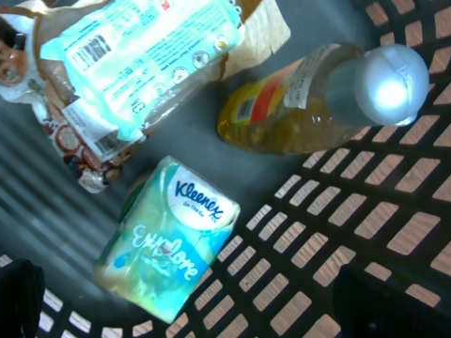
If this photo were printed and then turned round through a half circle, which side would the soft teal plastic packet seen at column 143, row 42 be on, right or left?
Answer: right
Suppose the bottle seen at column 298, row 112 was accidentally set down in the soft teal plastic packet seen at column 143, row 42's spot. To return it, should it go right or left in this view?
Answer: right
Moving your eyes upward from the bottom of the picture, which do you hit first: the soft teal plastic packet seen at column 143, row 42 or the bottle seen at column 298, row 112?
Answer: the bottle
